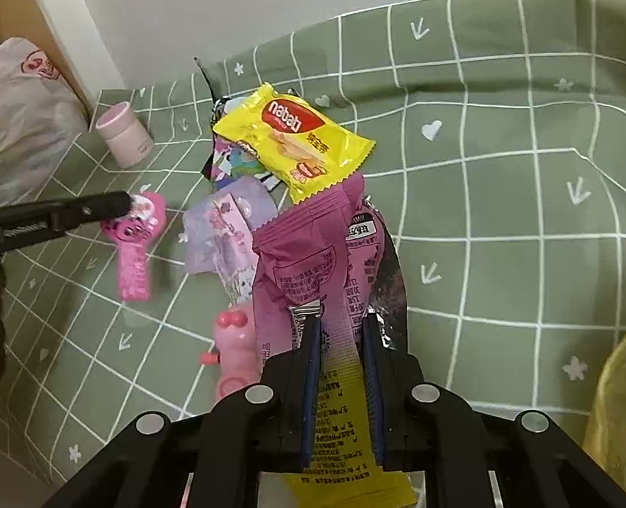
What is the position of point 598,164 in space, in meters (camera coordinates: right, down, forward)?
(0.166, -0.051, 0.155)

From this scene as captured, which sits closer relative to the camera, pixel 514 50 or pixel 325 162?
pixel 514 50

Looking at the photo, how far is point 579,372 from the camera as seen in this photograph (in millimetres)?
141

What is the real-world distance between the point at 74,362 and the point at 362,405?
0.805 feet

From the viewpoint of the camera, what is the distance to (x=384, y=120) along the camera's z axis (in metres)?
0.247

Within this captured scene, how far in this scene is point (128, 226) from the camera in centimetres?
23.0

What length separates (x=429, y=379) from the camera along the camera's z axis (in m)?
0.171

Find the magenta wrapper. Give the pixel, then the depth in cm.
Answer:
(316,254), 13.7 cm

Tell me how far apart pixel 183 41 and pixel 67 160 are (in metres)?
0.196

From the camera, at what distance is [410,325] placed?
0.628 ft

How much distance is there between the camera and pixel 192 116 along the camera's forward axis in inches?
14.39

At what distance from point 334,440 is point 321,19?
11.79 inches

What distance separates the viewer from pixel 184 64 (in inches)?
13.75

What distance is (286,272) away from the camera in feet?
0.467

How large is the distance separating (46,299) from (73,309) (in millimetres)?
57

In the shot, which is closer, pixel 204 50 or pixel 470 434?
pixel 470 434

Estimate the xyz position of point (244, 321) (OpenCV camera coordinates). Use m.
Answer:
(-0.035, 0.035, 0.179)

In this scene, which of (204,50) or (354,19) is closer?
(354,19)
